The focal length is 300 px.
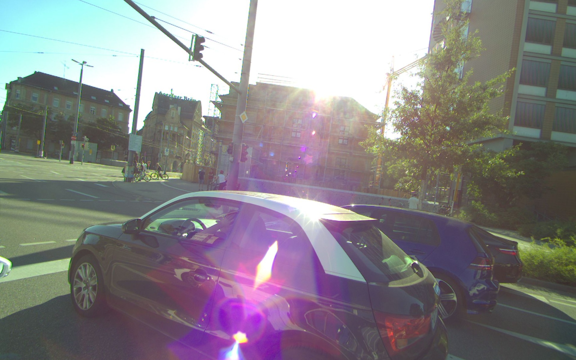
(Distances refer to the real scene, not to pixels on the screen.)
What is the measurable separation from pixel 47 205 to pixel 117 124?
77.1m

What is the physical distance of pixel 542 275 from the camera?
7.73m

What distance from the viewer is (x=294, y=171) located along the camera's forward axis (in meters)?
36.3

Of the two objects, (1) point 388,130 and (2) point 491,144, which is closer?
(1) point 388,130

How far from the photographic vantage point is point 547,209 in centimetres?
2494

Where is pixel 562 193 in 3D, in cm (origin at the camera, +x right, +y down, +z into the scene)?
(2222, 42, 2407)

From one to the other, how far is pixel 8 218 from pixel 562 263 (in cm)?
1368

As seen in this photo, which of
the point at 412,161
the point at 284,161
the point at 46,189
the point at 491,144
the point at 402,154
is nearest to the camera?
the point at 402,154

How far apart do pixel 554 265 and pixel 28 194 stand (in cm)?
1708

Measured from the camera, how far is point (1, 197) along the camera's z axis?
9617mm

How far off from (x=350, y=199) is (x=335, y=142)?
62.8 ft

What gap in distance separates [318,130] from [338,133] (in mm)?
3271

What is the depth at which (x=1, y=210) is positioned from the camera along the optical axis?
7562 mm

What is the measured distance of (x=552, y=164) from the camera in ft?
68.9

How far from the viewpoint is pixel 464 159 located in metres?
8.71

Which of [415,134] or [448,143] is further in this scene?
[448,143]

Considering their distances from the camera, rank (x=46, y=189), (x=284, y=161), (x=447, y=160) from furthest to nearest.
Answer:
(x=284, y=161) → (x=46, y=189) → (x=447, y=160)

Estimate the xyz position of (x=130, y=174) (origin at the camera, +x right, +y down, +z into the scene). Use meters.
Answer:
(-12.88, -1.03, 23.98)

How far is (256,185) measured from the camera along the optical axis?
2119 cm

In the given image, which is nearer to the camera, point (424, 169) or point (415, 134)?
point (415, 134)

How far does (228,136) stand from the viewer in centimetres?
3809

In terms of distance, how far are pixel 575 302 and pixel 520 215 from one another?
1929 cm

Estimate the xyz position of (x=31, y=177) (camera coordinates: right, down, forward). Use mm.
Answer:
(-15379, -598, 17624)
